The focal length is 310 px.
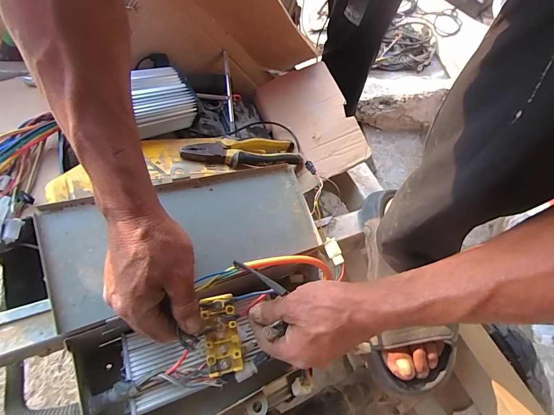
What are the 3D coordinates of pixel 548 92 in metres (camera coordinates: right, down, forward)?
(0.142, -0.060, 0.164)

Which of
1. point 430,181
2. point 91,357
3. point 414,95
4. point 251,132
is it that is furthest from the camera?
point 414,95

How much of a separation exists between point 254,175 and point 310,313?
0.715 feet

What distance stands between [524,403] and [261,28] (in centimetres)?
67.2

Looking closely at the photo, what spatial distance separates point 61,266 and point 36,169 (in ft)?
0.426

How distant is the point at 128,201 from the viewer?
0.255m

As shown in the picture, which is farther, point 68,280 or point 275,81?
point 275,81

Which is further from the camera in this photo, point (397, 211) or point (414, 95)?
point (414, 95)

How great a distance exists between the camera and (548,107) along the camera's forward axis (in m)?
0.165

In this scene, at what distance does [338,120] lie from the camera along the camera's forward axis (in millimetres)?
543

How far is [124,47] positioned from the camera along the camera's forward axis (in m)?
0.264

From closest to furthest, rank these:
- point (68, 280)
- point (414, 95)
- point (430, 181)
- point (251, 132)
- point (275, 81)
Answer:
point (430, 181)
point (68, 280)
point (251, 132)
point (275, 81)
point (414, 95)

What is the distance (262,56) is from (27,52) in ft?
1.485

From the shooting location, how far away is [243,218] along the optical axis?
0.403 meters

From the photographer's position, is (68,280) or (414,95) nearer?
(68,280)

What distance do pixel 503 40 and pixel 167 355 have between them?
0.409 m

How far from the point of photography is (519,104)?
180mm

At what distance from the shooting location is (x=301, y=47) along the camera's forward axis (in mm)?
583

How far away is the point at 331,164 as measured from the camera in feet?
1.698

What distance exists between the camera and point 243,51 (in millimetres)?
591

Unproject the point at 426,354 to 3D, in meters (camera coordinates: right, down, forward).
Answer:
(0.183, 0.179, 0.383)

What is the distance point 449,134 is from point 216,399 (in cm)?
38.8

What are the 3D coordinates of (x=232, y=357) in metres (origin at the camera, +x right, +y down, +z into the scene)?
(-0.048, 0.163, 0.340)
